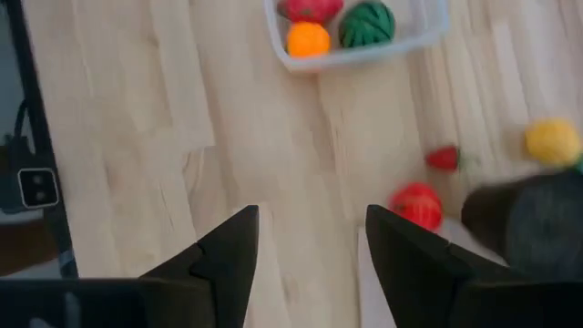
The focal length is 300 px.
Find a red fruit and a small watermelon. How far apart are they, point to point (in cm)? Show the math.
Red fruit: pixel (415, 203), depth: about 32.2 cm
Small watermelon: pixel (367, 24), depth: about 31.0 cm
Offset in the image plane: about 19.9 cm
Depth offset = 32.2 - 31.0 = 1.2 cm
Straight-line distance = sqrt(offset in the image plane^2 + depth offset^2) = sqrt(19.9^2 + 1.2^2) = 19.9 cm
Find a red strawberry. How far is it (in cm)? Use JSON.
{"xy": [442, 159], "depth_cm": 35.1}
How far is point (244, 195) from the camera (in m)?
0.363
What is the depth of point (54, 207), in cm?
34.4
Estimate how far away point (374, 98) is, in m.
0.369
